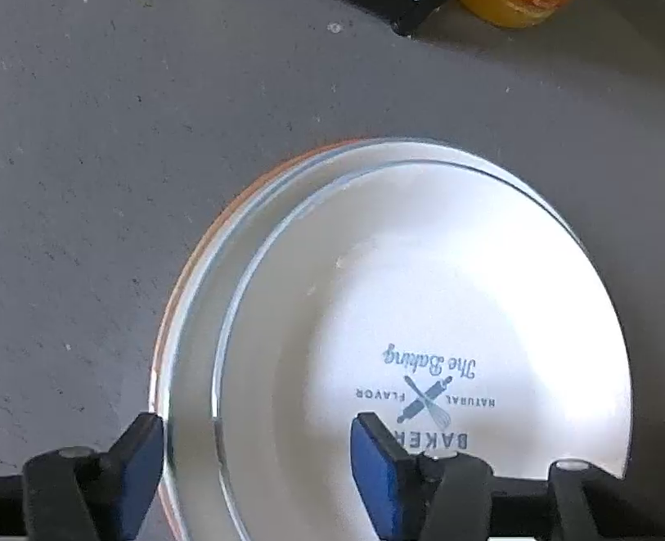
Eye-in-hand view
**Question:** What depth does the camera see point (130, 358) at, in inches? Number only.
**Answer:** 8.3

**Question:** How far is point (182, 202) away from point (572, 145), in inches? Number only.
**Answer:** 9.2

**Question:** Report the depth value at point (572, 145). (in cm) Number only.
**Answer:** 33.6

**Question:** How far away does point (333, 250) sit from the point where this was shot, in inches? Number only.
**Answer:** 7.9

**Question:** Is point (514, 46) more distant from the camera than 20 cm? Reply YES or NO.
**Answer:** YES

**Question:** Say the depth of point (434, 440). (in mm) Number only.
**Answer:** 212

